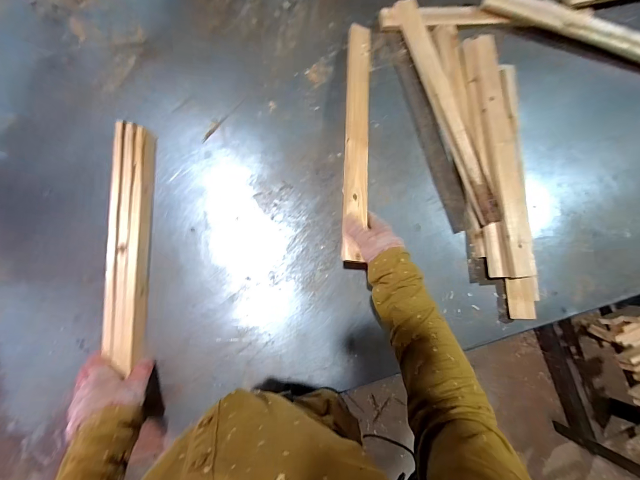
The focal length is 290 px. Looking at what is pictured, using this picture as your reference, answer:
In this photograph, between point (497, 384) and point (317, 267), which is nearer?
point (317, 267)

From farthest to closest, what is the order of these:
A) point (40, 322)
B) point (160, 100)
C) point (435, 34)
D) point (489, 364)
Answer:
1. point (489, 364)
2. point (435, 34)
3. point (160, 100)
4. point (40, 322)

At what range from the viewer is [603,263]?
1.943ft

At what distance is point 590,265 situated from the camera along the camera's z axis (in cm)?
58.9

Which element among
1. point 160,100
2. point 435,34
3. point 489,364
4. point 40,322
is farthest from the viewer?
point 489,364

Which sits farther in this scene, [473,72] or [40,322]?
[473,72]

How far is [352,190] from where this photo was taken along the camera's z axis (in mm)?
492

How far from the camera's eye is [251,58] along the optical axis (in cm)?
57.1

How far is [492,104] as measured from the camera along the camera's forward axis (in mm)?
568

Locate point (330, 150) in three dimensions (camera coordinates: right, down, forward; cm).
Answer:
(2.1, -17.8, 56.8)

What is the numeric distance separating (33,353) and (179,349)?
22.2 cm

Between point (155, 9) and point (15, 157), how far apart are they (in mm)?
369

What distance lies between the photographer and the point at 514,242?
0.53 meters

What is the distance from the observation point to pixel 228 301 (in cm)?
51.9

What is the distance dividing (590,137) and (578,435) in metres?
1.31

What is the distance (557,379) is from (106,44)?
6.327 feet

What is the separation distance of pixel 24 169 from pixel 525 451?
1.91m

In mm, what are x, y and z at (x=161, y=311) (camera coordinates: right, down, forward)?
(-278, 126, 501)

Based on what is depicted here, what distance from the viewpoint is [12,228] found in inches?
18.94

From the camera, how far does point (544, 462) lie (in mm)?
1240

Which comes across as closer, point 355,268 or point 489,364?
point 355,268

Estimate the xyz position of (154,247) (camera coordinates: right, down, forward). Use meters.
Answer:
(-0.295, 0.013, 0.511)

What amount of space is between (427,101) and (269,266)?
46.2 centimetres
